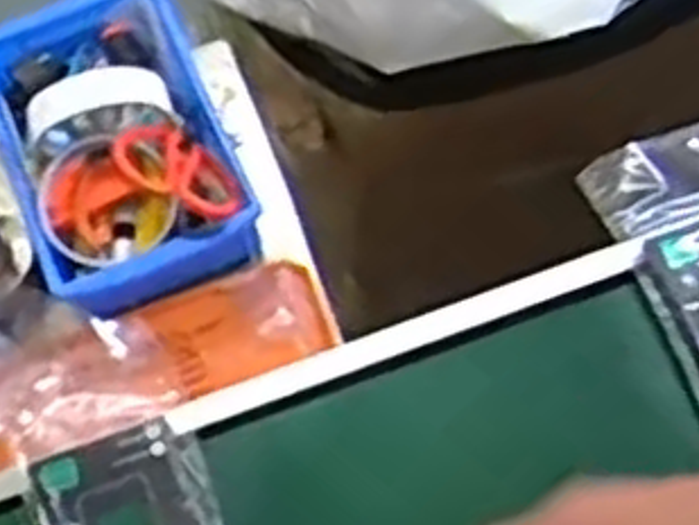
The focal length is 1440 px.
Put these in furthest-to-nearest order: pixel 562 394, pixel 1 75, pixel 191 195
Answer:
pixel 1 75, pixel 191 195, pixel 562 394

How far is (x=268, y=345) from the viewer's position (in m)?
0.869

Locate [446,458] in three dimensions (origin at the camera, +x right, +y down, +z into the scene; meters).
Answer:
(0.052, 0.104, 0.770)

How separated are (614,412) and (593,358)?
0.030 m

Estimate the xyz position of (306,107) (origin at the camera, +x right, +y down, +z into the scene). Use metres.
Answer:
(-0.035, -0.128, 1.193)

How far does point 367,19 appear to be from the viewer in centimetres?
113.2

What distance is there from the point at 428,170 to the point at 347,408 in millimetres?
464

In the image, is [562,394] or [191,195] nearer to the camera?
[562,394]

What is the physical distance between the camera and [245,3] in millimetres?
1149

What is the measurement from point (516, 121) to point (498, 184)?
0.079m

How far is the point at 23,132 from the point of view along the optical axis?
91.5 centimetres

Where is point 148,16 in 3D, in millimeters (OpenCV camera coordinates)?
(-127, -156, 915)

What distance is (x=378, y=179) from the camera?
1.211 m

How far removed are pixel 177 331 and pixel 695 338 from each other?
12.07 inches

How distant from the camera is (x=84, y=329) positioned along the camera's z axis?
87.1cm

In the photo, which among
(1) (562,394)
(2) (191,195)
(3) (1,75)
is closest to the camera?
(1) (562,394)

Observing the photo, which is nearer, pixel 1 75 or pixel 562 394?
pixel 562 394

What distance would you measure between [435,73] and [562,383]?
0.429 meters

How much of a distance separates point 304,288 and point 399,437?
0.134 metres

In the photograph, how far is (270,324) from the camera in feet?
2.880

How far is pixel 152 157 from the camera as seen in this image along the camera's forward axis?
2.901 ft

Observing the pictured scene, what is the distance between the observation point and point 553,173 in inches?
47.33

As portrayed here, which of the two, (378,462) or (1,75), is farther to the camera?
(1,75)
